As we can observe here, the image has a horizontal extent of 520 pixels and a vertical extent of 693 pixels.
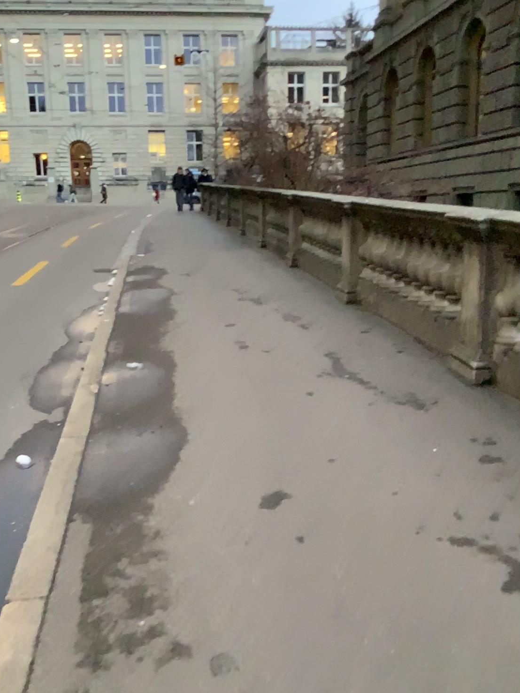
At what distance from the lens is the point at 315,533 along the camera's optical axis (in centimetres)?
298

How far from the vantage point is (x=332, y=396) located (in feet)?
15.2

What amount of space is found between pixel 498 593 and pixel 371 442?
4.75ft

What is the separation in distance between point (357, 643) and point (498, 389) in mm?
2617

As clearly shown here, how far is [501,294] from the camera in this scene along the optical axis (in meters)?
4.57

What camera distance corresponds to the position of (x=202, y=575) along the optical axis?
2689mm

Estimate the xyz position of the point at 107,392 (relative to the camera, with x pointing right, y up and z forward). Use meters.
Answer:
(-1.02, -0.31, 4.97)

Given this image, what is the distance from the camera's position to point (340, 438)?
13.1ft

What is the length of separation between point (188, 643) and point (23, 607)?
644mm

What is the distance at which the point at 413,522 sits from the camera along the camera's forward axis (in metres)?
3.04

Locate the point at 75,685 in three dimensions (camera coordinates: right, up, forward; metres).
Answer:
(-0.53, -0.98, 2.13)

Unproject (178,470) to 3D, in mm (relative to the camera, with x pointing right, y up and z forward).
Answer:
(-406, -614, 3669)

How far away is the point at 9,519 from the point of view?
333cm

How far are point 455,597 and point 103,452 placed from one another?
6.76 ft

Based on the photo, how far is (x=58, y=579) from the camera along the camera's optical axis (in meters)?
2.71

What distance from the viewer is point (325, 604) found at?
8.20 ft
